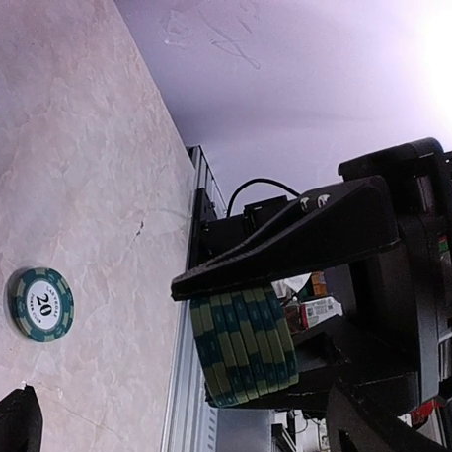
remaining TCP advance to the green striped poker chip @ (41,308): 7.5 centimetres
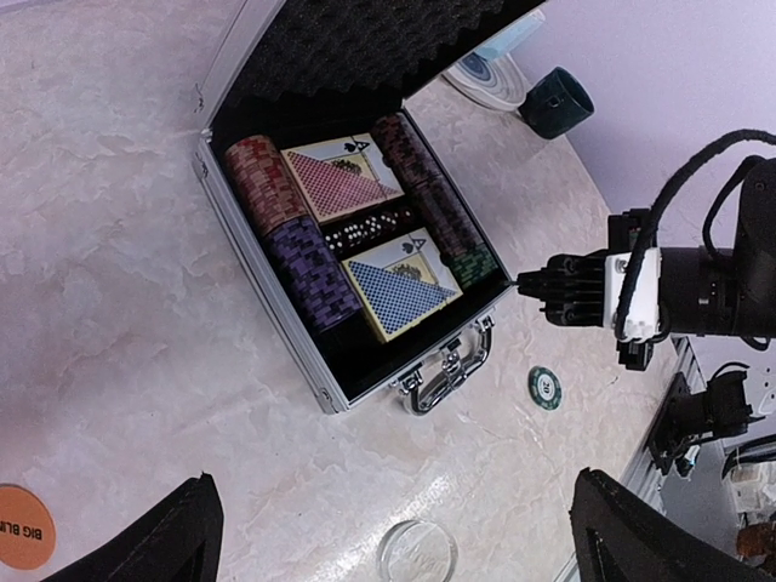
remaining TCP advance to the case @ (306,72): 25.0 centimetres
